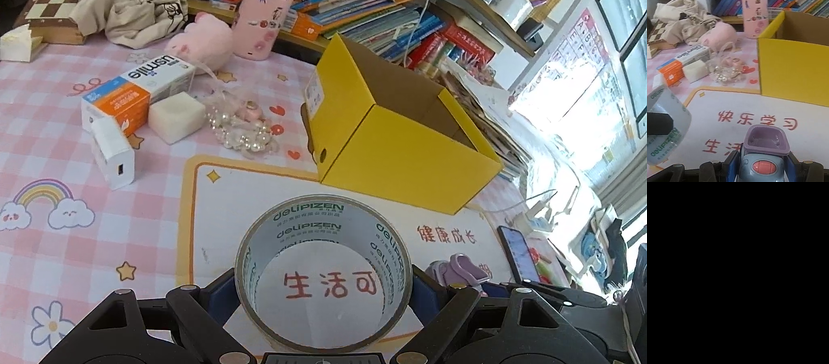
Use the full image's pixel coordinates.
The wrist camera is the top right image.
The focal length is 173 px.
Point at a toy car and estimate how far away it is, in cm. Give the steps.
Pixel: (760, 165)
Endpoints: (740, 158), (783, 165)
Size in pixels = sqrt((783 - 740)^2 + (165 - 158)^2) = 44 px
Real size ≈ 3.1 cm
Distance = focal length * real size / size in pixels = 173 * 3.1 / 44 = 12.2 cm
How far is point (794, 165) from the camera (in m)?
0.098
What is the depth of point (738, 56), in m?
0.443
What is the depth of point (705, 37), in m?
0.440
